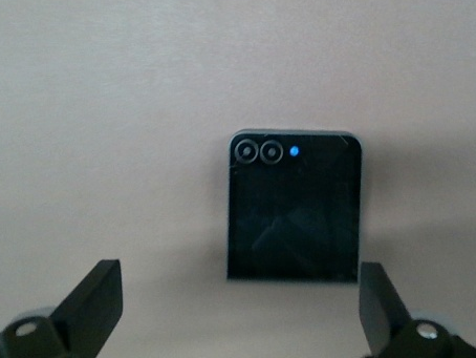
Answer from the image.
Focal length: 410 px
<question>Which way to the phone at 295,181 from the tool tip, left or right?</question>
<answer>Right</answer>
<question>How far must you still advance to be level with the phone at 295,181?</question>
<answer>~6.1 centimetres</answer>
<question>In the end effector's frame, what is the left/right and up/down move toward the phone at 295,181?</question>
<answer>2.4 centimetres to the right, then 2.2 centimetres up</answer>
